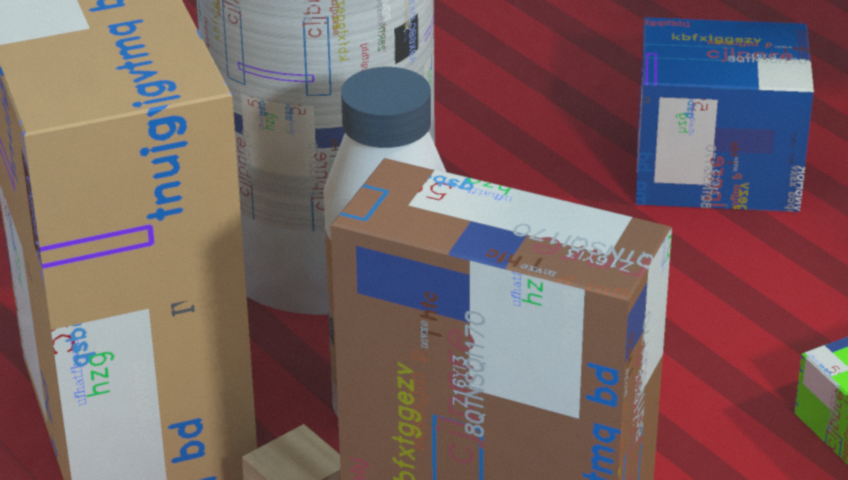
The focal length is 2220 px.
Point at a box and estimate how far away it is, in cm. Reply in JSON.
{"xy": [723, 114], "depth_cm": 88.7}
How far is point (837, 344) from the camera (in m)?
0.797
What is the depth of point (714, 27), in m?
0.916
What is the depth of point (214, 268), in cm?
72.7
